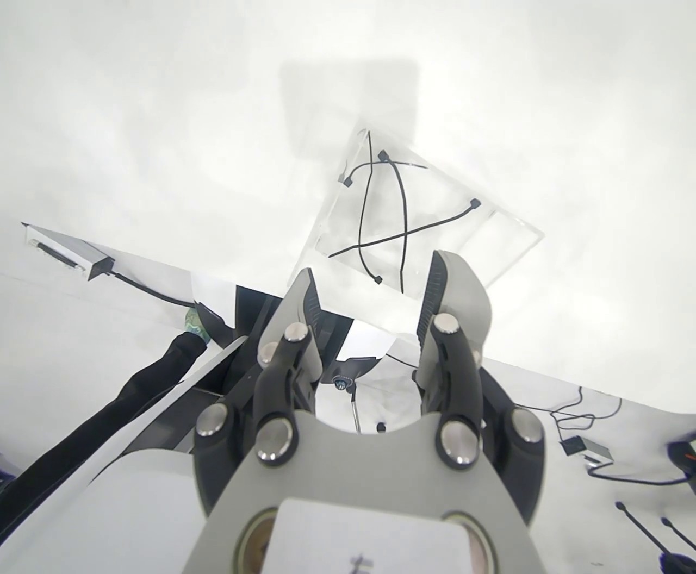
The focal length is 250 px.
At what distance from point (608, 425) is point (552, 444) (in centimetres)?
34.5

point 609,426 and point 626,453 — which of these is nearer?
point 609,426

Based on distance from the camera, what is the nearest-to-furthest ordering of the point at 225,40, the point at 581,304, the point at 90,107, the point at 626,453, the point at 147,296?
the point at 225,40
the point at 90,107
the point at 581,304
the point at 147,296
the point at 626,453

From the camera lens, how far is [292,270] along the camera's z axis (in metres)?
0.181

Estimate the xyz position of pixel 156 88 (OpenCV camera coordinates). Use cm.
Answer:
(-11.2, -9.5, 12.8)

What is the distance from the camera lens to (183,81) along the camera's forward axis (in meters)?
0.125

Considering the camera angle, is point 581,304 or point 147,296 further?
point 147,296

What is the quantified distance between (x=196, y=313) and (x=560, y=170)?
142.9 cm

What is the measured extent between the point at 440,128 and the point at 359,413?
1794mm

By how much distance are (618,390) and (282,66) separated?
0.352 meters

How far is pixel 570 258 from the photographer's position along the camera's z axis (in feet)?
0.512

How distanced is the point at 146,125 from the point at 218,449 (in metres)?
0.172

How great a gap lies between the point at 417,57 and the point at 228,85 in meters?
0.095

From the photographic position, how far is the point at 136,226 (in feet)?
0.569

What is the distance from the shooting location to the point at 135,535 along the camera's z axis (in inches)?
7.86

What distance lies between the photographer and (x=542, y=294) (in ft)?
0.566

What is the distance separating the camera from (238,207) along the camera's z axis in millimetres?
159

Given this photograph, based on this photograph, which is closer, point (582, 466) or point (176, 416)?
point (176, 416)

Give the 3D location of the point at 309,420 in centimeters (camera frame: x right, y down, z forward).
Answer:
(-1.6, 4.0, 6.3)

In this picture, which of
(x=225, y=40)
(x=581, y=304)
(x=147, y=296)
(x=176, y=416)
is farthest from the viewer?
(x=147, y=296)

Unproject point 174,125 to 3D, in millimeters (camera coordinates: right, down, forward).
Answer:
(-110, -80, 136)

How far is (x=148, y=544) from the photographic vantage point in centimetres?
19.8

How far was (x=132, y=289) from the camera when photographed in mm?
1169
